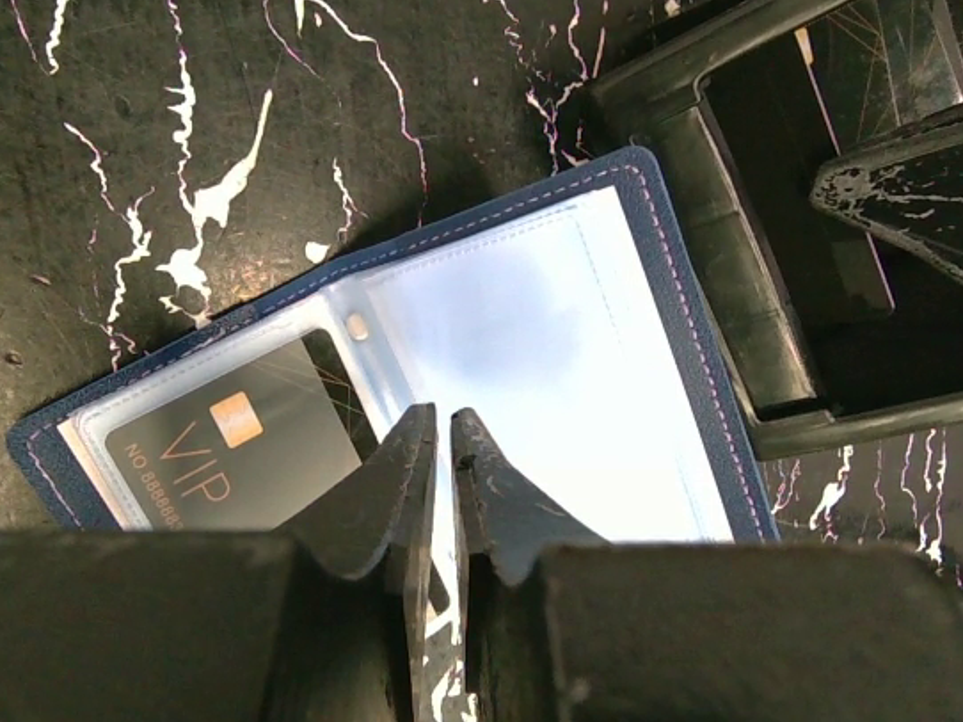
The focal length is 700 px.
If the robot picked up the card holder at pixel [544, 310], it would carry it to the black VIP credit card at pixel [244, 450] by moving it to the left in the frame.
Sliding the black VIP credit card at pixel [244, 450] over to the card holder at pixel [544, 310] would move it in the image in this vertical direction: up.
